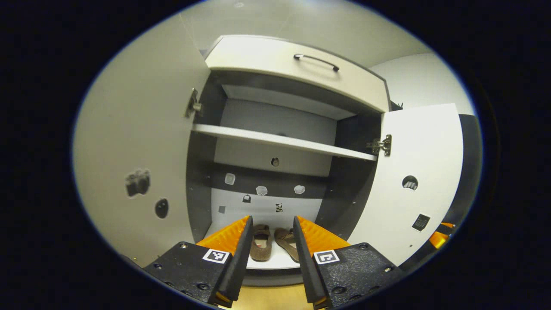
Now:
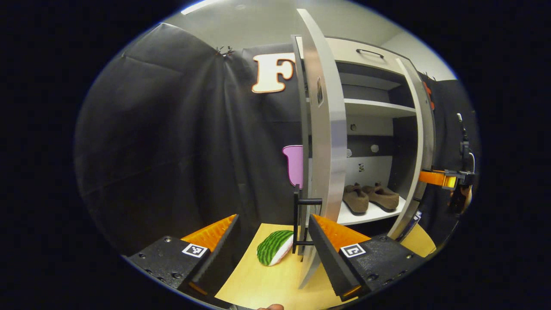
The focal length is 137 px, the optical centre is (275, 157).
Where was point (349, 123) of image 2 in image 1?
[270, 155]
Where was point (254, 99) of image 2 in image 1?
hidden
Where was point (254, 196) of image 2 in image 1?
hidden
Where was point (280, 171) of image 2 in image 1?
hidden
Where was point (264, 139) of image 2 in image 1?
hidden
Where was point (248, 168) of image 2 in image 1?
hidden
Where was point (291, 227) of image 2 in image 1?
hidden
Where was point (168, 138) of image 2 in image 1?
out of view
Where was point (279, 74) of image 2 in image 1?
hidden
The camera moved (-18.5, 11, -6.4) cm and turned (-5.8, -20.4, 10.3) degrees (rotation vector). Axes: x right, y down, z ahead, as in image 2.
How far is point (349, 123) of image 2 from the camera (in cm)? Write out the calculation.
In image 1: (270, 155)
Lens distortion: too large to triangulate
Estimated depth ≈ 54.9 cm
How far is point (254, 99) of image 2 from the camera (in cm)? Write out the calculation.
In image 1: hidden, so can't triangulate
Estimated depth ≈ 64.9 cm
